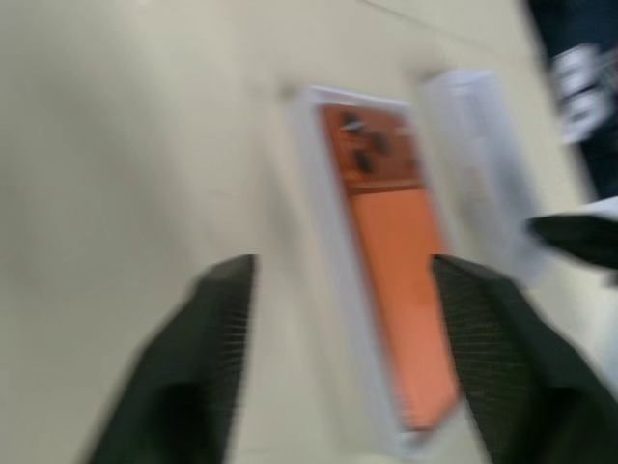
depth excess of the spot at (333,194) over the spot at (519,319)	0.12m
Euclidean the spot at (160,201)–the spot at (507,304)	0.12m
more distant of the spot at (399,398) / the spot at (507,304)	The spot at (399,398)
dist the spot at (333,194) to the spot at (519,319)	0.13m
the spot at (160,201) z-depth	0.14m
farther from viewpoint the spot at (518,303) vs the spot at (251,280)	The spot at (251,280)
